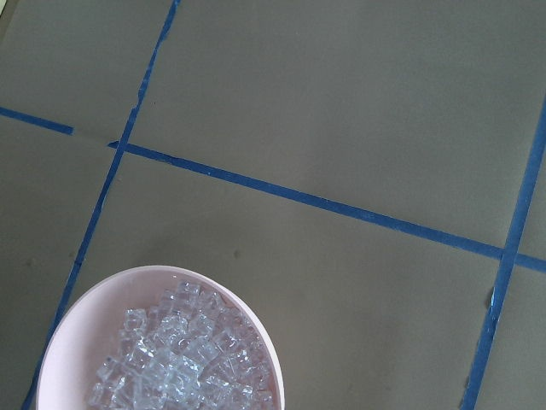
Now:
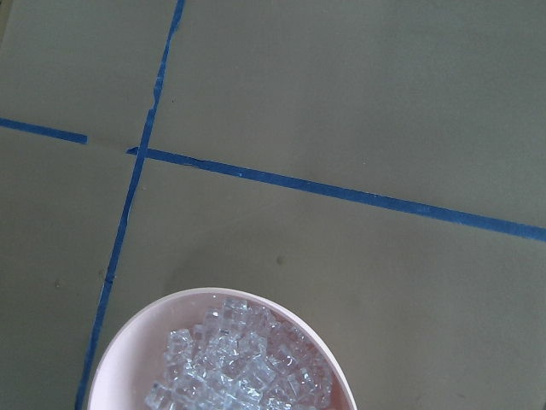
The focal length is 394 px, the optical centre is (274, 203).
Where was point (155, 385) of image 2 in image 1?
[108, 359]
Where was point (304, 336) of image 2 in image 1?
[248, 321]
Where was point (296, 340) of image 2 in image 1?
[240, 324]
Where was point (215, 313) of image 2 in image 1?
[171, 296]
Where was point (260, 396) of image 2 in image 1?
[200, 372]
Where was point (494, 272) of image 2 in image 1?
[425, 277]
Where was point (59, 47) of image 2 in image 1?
[56, 45]
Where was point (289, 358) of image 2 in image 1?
[232, 340]
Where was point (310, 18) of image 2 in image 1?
[284, 39]
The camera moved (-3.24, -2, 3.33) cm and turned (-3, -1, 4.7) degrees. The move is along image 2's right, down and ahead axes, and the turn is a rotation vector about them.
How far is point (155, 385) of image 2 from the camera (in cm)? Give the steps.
Match in image 1: (108, 359)
Lens distortion: small
Corrected for the turn = (108, 359) rotated by (3, 1, -4.7) degrees = (131, 347)
Shift in y = 347 − 385 = -38 px
Pixels from centre = 347 − 203 = 144 px
Depth = (focal length × move down − pixels from centre × move ahead) ÷ shift = (394 × (-2) − 144 × 3.33) ÷ (-38) = (-788 − 479.52) ÷ (-38) = -1267.52 ÷ (-38) = 33.4 cm
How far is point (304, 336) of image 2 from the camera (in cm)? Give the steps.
Match in image 1: (248, 321)
Lens distortion: small
Corrected for the turn = (248, 321) rotated by (3, 1, -4.7) degrees = (264, 300)
Shift in x = 264 − 304 = -40 px
Pixels from centre = 264 − 274 = -10 px
Depth = (focal length × move right − pixels from centre × move ahead) ÷ shift = (394 × (-3.24) − (-10) × 3.33) ÷ (-40) = (-1276.56 − (-33.3)) ÷ (-40) = -1243.26 ÷ (-40) = 31.1 cm
